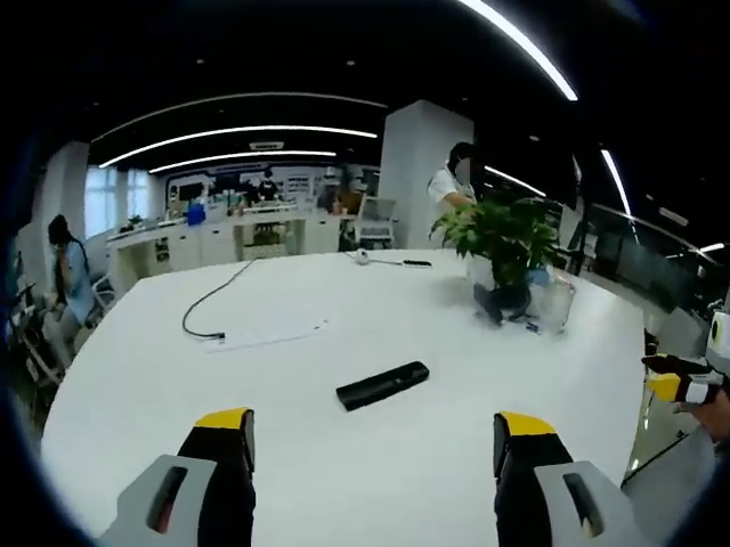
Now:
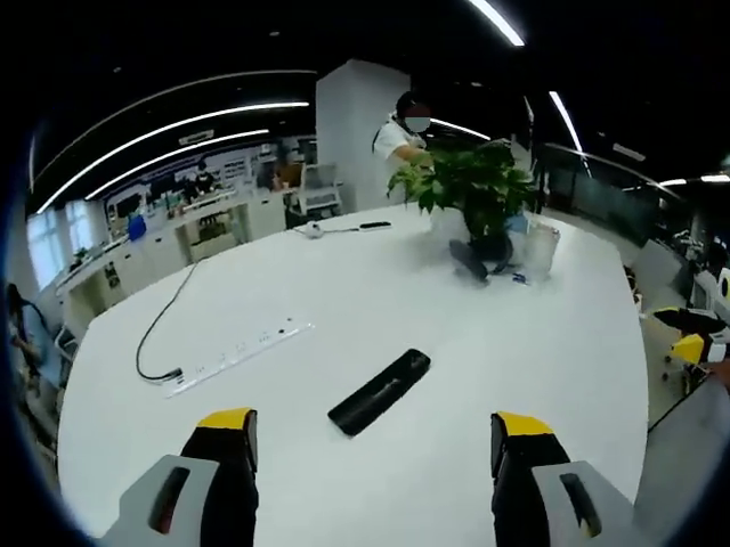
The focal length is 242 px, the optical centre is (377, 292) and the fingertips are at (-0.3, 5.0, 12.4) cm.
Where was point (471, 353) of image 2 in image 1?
[468, 376]
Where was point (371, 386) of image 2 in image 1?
[377, 378]
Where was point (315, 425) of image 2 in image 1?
[321, 400]
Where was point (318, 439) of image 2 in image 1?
[322, 412]
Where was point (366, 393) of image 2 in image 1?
[372, 382]
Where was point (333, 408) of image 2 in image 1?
[342, 386]
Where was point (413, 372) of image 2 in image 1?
[414, 377]
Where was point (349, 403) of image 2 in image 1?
[356, 387]
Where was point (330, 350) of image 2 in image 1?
[351, 349]
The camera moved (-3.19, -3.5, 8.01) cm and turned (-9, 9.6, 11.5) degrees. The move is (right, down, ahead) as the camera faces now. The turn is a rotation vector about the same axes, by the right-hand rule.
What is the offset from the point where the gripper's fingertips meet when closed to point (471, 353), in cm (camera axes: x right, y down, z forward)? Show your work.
In image 1: (468, 376)
Lens distortion: too large to triangulate
Estimated depth ≈ 32.9 cm
Right of the camera ≈ 13.8 cm
Down from the camera ≈ 9.0 cm
Offset = (right, down, depth) − fingertips = (13.8, 9.0, 32.9) − (-0.3, 5.0, 12.4) = (14.1, 4.0, 20.5) cm
Between the fingers? no
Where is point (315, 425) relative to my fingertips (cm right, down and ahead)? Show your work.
In image 1: (321, 400)
Lens distortion: too large to triangulate
Estimated depth ≈ 24.0 cm
Right of the camera ≈ -7.1 cm
Down from the camera ≈ 15.2 cm
Offset = (right, down, depth) − fingertips = (-7.1, 15.2, 24.0) − (-0.3, 5.0, 12.4) = (-6.8, 10.2, 11.6) cm
Between the fingers? no
